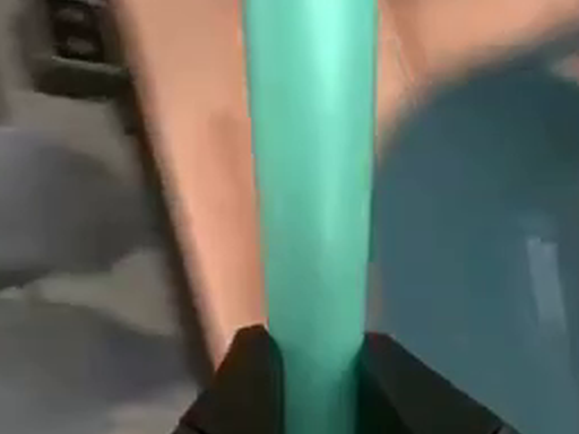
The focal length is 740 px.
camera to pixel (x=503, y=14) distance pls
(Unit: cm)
About 25.2 centimetres.

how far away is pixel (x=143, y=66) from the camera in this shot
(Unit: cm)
About 38.6 centimetres.

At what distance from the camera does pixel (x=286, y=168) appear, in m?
About 0.088 metres.

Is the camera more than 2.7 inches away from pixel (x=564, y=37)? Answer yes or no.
Yes.

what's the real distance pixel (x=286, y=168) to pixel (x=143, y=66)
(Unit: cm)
About 31.6 centimetres.

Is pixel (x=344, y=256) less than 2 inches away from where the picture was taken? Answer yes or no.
No.

